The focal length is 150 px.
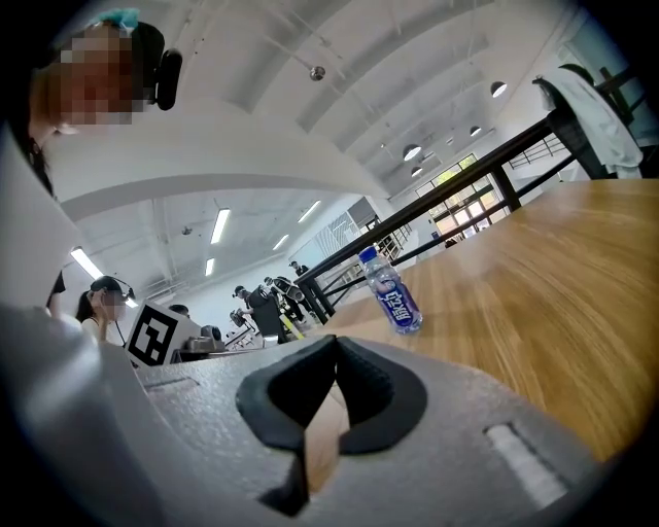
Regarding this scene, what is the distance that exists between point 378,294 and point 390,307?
0.122 ft

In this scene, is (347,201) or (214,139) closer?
(214,139)

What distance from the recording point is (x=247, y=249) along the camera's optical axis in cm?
527.9

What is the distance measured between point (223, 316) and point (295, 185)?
5.00 m

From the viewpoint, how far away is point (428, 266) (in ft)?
1.92

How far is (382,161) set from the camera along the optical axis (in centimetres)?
503.2

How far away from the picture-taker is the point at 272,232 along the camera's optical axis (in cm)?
537.8

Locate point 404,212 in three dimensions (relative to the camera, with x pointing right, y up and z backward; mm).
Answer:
(390, 252, -766)

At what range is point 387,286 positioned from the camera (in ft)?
0.98

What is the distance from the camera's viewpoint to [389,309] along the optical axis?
0.31 meters

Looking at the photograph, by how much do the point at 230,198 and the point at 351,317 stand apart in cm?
389.8

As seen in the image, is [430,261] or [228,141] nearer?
[430,261]

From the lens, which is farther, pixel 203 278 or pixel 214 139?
pixel 203 278

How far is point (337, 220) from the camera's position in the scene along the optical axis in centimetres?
538.8

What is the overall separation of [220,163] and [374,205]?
4777 millimetres

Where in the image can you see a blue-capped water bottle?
[392,291]

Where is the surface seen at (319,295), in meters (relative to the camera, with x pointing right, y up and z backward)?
(-0.098, -0.320, -1.355)

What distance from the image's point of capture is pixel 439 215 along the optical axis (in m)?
5.55
